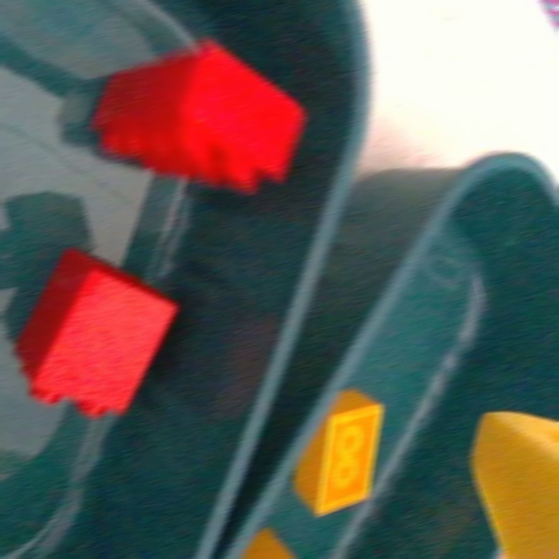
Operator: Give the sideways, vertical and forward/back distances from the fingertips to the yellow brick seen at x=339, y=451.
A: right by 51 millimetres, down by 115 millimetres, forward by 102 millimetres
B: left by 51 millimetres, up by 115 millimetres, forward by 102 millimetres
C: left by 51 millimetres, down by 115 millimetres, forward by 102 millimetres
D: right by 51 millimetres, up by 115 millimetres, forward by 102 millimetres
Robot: A
